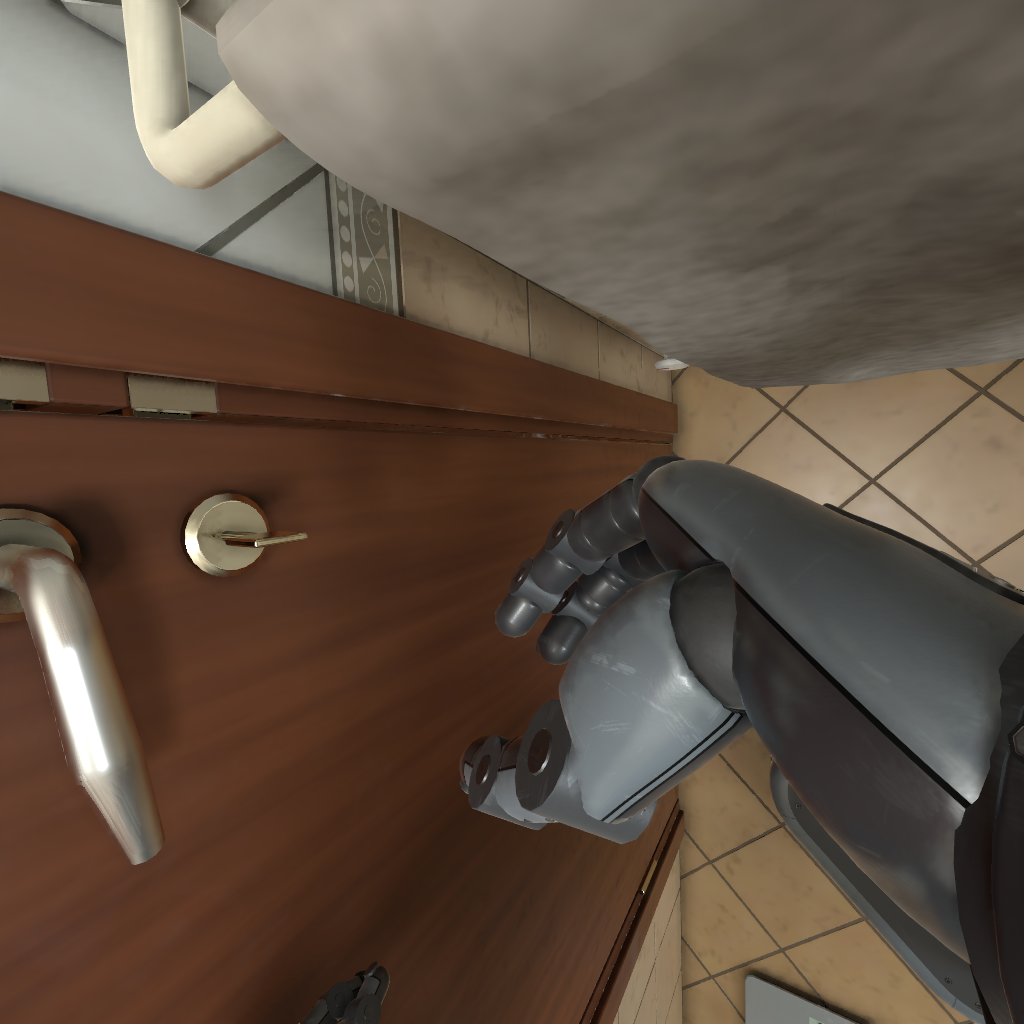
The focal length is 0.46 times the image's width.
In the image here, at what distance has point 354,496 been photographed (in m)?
0.353

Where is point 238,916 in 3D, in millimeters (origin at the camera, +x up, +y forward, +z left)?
(-232, 286, 157)

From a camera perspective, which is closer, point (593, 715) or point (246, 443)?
point (593, 715)

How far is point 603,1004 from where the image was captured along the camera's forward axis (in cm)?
73.9

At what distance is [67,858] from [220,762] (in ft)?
0.221

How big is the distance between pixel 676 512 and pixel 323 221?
33.6cm

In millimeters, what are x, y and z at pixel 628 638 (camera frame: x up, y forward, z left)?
(-22, 87, -20)

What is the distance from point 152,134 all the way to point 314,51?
0.076 metres

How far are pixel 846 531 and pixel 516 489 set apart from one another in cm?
46.5

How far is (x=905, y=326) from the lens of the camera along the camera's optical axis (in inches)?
12.28

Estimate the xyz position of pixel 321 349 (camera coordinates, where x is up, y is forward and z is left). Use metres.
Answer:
(0.103, 0.315, 0.120)

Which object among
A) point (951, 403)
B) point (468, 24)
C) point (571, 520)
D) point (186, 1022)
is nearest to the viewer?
point (468, 24)

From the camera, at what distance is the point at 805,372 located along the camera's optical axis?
0.431 m

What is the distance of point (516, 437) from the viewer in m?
0.536

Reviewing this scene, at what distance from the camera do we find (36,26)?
21.0 cm

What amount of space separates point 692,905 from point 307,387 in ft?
4.616

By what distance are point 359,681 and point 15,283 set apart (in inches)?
11.02

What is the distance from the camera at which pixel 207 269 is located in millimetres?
257

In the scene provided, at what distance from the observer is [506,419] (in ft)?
1.700

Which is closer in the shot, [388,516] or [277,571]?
[277,571]

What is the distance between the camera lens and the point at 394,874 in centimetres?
38.9

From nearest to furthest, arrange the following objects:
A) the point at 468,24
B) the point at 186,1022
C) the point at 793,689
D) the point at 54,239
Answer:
the point at 793,689 → the point at 468,24 → the point at 54,239 → the point at 186,1022

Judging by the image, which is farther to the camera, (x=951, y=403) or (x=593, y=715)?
(x=951, y=403)
